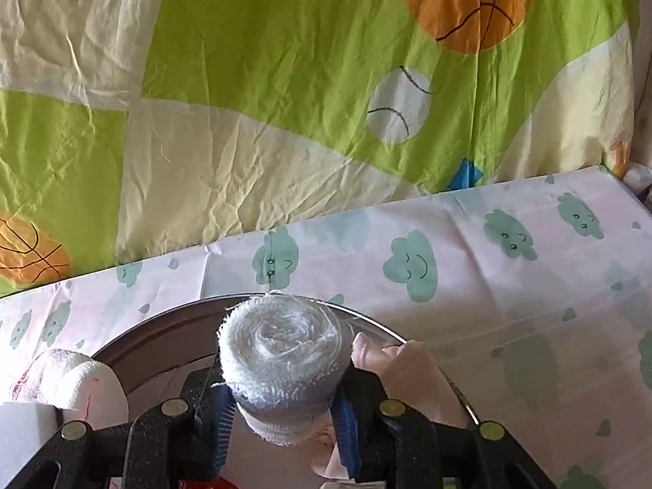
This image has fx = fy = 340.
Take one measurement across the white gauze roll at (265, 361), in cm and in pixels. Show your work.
Real size ≈ 3.4 cm
Edges: (218, 345), (337, 387)
Size in the image = √((337 − 218)² + (387 − 345)²) = 126 px
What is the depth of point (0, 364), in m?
0.329
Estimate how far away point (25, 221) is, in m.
0.304
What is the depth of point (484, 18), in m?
0.186
